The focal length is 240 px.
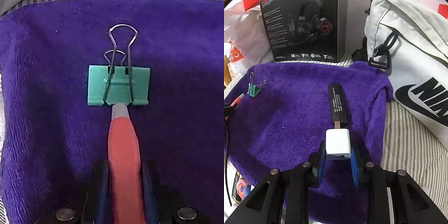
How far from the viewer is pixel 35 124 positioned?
0.130 meters

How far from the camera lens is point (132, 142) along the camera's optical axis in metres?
0.126

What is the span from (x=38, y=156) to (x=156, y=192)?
63 millimetres

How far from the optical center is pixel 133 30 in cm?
19.1

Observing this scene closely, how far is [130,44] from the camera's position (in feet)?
0.636

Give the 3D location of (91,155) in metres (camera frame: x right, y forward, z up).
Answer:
(-0.013, 0.148, -0.027)

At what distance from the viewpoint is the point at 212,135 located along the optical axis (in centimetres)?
16.2

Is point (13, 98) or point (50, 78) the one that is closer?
point (13, 98)

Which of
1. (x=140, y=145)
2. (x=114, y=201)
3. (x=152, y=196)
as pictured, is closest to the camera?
(x=152, y=196)

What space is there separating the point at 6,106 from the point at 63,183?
53 mm

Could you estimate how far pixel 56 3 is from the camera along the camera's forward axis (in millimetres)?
170

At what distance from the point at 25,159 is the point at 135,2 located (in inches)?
5.70

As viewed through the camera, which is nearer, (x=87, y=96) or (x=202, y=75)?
(x=87, y=96)

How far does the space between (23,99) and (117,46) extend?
0.094 meters

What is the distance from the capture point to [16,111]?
12.6 cm

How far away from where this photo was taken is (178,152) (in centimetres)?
15.4

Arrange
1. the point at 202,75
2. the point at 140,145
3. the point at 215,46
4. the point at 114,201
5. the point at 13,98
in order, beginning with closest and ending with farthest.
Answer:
the point at 114,201
the point at 13,98
the point at 140,145
the point at 202,75
the point at 215,46

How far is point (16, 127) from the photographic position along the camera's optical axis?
0.121 m

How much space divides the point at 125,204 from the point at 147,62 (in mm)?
118

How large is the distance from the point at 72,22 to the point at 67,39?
0.014m

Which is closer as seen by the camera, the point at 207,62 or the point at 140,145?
the point at 140,145

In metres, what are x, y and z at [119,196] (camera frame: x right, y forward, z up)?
(0.003, 0.109, -0.040)

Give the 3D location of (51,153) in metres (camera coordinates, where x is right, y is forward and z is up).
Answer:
(-0.034, 0.132, -0.024)
